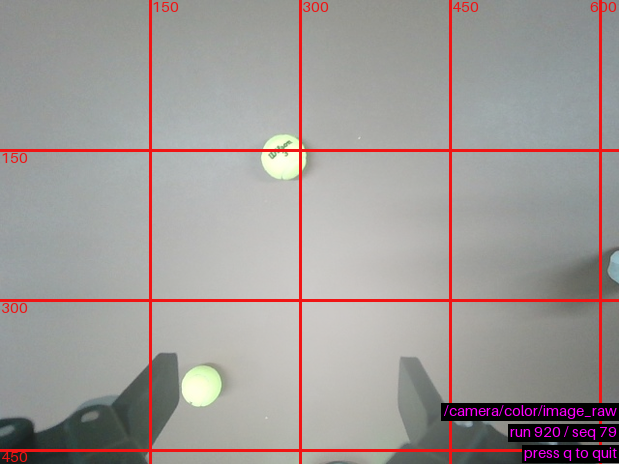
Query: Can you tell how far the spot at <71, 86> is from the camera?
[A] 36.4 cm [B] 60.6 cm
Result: [B] 60.6 cm
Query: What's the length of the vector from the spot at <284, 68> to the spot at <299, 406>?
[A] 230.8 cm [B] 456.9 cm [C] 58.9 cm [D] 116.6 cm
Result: [C] 58.9 cm
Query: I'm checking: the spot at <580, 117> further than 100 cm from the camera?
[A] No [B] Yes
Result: [A] No
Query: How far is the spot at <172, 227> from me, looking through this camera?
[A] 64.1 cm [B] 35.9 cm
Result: [A] 64.1 cm
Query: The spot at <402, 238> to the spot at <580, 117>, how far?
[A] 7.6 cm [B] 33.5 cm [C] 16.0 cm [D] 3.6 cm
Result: [B] 33.5 cm
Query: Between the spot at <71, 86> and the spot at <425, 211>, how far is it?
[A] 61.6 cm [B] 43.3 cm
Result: [A] 61.6 cm
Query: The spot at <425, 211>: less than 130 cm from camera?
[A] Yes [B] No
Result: [A] Yes
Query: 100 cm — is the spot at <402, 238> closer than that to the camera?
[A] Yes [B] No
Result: [A] Yes
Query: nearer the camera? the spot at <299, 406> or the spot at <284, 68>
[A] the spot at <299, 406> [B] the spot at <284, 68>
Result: [B] the spot at <284, 68>
